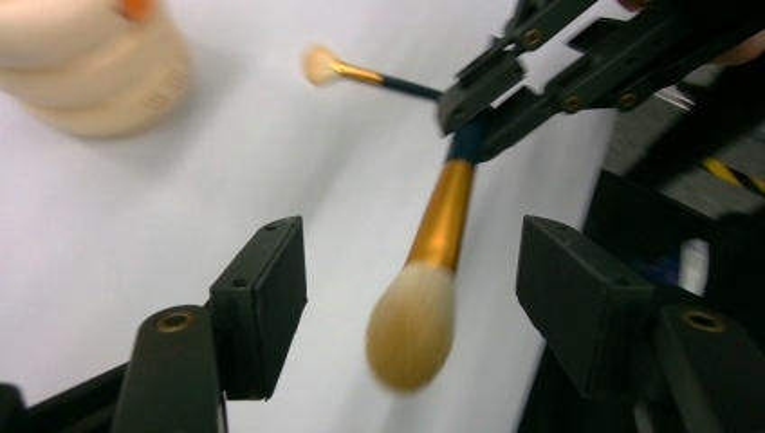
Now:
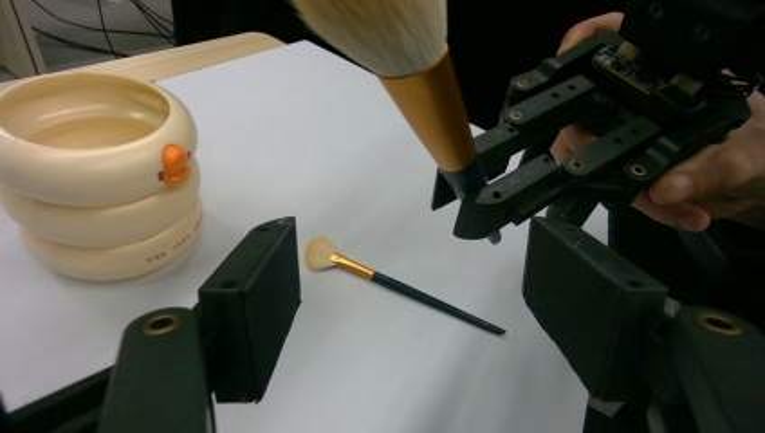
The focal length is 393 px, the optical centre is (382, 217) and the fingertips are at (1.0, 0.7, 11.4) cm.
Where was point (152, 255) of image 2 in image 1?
[155, 102]
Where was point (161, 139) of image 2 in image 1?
out of view
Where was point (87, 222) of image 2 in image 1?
[76, 80]
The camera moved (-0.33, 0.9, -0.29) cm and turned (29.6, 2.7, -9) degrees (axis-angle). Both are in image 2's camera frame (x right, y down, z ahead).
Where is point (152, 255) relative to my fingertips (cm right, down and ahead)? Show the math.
Match in image 1: (155, 102)
Lens distortion: small, but the point shifts too little to triangulate reliably
Depth: about 24.4 cm
Right of the camera = (x - centre x) * depth / focal length = (152 - 382) * 24.4 / 393 = -14.3 cm
Down from the camera = (y - centre y) * depth / focal length = (255 - 217) * 24.4 / 393 = 2.4 cm
Offset = (right, down, depth) - fingertips = (-14.3, 2.4, 24.4) - (1.0, 0.7, 11.4) = (-15.3, 1.7, 13.0) cm
Is that point where the fingertips would close? no
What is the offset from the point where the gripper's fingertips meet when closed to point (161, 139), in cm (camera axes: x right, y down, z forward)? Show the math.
Match in image 1: out of view, so can't triangulate
Depth: about 21.1 cm
Right of the camera = (x - centre x) * depth / focal length = (161 - 382) * 21.1 / 393 = -11.9 cm
Down from the camera = (y - centre y) * depth / focal length = (139 - 217) * 21.1 / 393 = -4.2 cm
Offset = (right, down, depth) - fingertips = (-11.9, -4.2, 21.1) - (1.0, 0.7, 11.4) = (-12.9, -4.9, 9.7) cm
Is that point where the fingertips would close? no
